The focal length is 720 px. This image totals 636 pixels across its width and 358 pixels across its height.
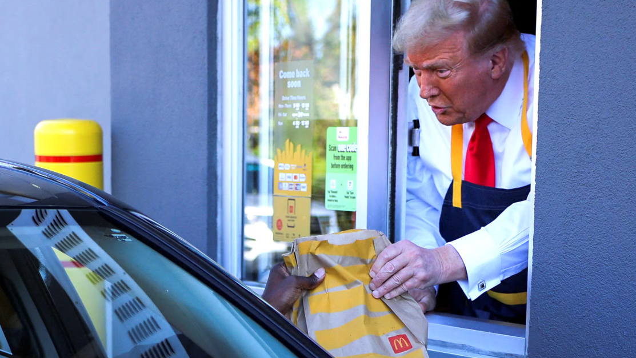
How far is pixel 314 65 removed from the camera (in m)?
3.77

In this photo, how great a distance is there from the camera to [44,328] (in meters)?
1.77

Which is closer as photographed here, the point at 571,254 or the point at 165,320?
the point at 165,320

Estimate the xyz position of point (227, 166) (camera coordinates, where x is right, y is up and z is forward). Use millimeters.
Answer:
(-499, 69, 3992)

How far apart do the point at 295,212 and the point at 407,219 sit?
0.64 meters

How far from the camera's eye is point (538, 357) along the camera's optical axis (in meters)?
2.83

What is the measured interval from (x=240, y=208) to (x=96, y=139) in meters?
0.89

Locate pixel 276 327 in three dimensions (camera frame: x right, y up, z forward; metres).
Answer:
(-0.09, -0.31, 1.49)

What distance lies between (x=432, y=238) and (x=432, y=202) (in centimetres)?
18

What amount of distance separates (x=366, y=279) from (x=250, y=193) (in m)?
1.92

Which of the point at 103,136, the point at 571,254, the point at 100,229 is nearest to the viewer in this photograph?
the point at 100,229

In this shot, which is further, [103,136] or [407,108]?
[103,136]

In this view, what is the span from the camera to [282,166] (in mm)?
3896

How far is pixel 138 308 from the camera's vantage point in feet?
5.64

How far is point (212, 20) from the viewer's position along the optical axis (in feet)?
12.8

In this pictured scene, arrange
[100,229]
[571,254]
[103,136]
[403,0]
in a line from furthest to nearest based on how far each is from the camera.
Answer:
[103,136]
[403,0]
[571,254]
[100,229]

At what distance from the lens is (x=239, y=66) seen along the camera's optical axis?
397 centimetres

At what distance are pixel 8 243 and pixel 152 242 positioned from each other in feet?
1.23

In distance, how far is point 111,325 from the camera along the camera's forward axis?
182 centimetres

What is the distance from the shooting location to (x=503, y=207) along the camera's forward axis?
322cm

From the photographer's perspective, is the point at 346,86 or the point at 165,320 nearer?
the point at 165,320

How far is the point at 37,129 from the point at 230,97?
108 centimetres

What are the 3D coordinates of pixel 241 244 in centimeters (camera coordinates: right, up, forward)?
(-43, -37, 404)
